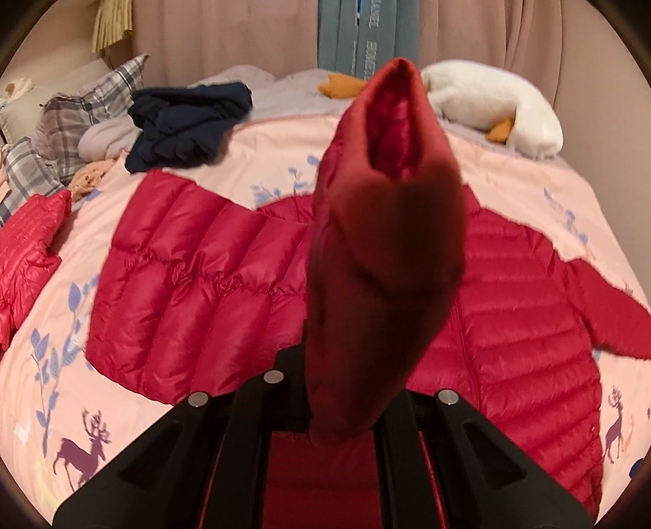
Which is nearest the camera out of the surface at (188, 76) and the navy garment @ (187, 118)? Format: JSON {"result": "navy garment @ (187, 118)"}
